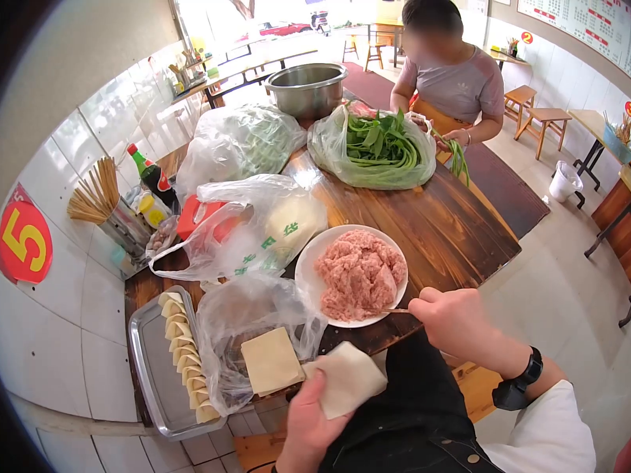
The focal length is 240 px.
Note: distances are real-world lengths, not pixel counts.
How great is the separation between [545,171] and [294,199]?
8.266ft

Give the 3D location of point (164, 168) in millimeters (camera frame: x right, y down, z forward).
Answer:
(-634, -280, 838)

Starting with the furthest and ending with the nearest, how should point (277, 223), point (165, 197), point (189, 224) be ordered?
point (165, 197) > point (189, 224) > point (277, 223)

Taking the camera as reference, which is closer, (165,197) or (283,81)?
(165,197)

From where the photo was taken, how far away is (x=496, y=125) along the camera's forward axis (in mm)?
672

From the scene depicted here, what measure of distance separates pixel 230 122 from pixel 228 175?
263 millimetres

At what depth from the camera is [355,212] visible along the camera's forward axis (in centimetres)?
53.0

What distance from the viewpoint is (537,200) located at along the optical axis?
1.32 m

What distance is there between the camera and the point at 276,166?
0.64m

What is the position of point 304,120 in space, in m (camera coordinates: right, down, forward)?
(-0.050, -0.431, 0.829)

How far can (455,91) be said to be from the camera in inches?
26.70

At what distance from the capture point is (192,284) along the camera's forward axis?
0.50m

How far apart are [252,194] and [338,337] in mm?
270

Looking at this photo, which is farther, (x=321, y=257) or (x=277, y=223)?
(x=321, y=257)

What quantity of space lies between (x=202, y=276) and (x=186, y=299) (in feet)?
0.37

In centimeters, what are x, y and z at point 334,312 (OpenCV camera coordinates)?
(3.1, 12.8, 39.3)

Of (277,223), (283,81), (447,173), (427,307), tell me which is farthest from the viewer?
(283,81)

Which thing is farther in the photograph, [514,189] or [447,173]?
[514,189]

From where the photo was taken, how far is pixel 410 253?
0.45 m

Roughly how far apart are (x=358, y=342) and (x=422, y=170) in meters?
0.42

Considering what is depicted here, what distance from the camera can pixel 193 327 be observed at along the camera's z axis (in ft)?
1.35

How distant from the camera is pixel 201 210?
20.88 inches

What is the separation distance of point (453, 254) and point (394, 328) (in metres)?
0.20
